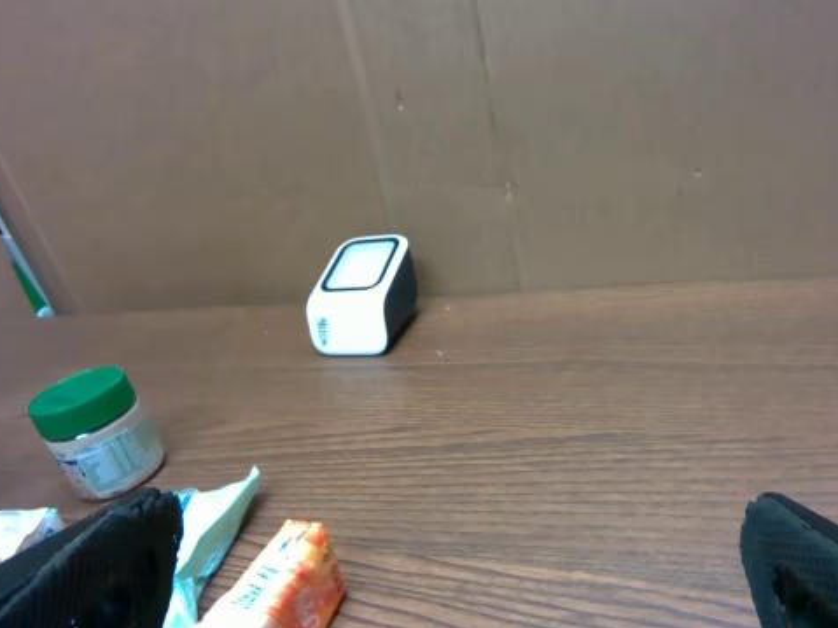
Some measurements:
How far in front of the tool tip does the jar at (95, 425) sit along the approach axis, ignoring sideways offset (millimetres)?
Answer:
around 263 mm
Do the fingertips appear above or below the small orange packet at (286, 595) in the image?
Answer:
above
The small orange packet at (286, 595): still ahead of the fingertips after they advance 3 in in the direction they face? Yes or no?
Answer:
yes
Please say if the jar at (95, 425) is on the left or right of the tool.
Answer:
left
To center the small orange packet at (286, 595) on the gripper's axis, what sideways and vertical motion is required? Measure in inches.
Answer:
left: 3.5 in, then down: 6.3 in
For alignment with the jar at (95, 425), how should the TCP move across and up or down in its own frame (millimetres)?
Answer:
left: 276 mm, then down: 173 mm
